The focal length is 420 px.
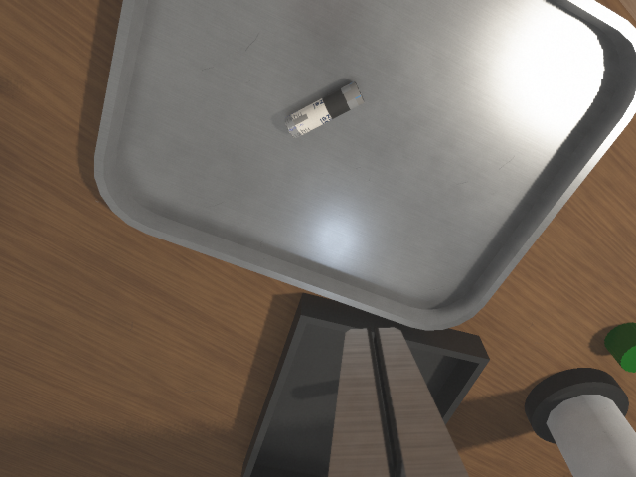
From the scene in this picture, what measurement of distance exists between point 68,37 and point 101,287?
7.38 inches

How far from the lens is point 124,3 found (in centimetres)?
23.1

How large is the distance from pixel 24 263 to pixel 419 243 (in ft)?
1.018

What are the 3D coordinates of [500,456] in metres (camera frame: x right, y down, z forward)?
(0.200, 0.239, 0.456)

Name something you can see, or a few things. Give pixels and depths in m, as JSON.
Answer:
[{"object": "battery", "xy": [324, 110], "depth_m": 0.262}, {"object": "cap", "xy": [634, 347], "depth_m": 0.343}, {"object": "tray", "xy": [381, 171], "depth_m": 0.295}]

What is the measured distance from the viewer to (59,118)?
11.22 inches

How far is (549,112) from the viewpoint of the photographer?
0.895 ft

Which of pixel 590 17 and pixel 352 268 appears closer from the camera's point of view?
pixel 590 17

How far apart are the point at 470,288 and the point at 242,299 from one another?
18.8cm

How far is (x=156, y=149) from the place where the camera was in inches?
11.44

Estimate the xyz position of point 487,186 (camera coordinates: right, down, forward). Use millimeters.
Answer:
(121, -37, 299)

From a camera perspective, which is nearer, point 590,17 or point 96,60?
point 590,17

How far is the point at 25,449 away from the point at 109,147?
0.377 metres

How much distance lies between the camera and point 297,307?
1.175 feet

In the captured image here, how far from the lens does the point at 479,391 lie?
1.332ft

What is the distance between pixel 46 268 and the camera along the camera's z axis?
1.128ft

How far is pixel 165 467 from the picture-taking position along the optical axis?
47.1 centimetres
